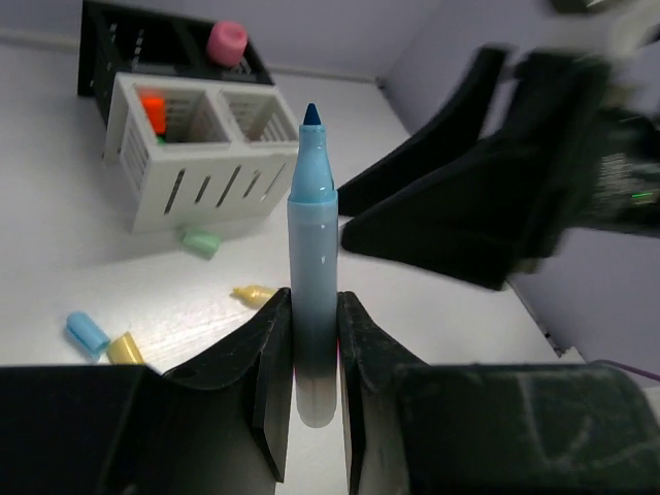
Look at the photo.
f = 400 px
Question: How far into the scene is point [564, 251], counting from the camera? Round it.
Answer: About 77 cm.

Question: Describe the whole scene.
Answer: A dark gripper holds a light blue marker with its dark tip pointing up, above a pale tabletop. Small green, blue and yellow pieces lie on the table near a white basket and a black basket. Another dark robotic gripper reaches in from the right.

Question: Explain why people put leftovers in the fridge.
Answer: The cold slows the growth of bacteria, so the food stays safe to eat for longer.

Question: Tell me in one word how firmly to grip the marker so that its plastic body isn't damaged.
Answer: Gently

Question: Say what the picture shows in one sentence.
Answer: Two dark grippers are at work over a pale table with baskets and small colourful pieces, and one of them is holding a blue marker upright.

